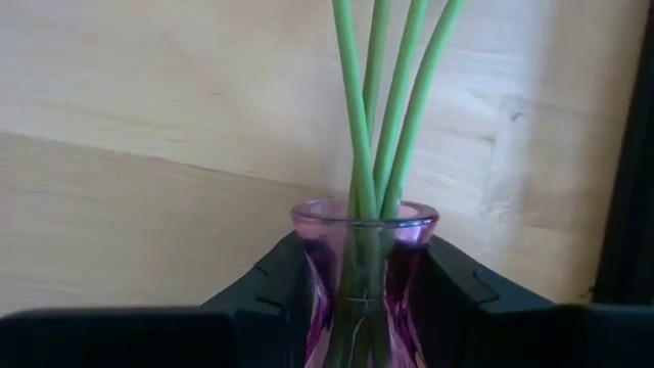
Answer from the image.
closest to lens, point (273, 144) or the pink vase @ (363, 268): The pink vase @ (363, 268).
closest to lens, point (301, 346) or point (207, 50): Point (301, 346).
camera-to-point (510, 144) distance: 14 cm.
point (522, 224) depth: 14 cm.
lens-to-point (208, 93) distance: 12 cm.
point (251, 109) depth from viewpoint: 13 cm.
